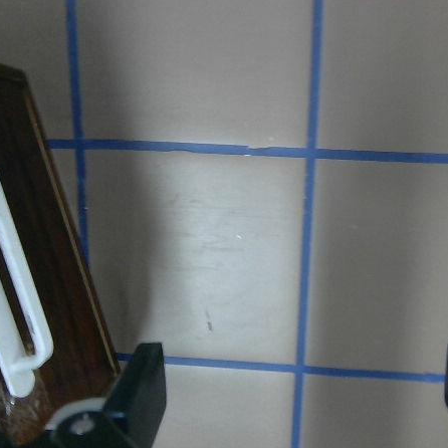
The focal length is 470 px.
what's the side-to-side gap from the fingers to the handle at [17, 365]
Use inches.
Something like 8.2 in left.
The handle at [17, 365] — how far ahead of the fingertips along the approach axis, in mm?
176 mm or so.
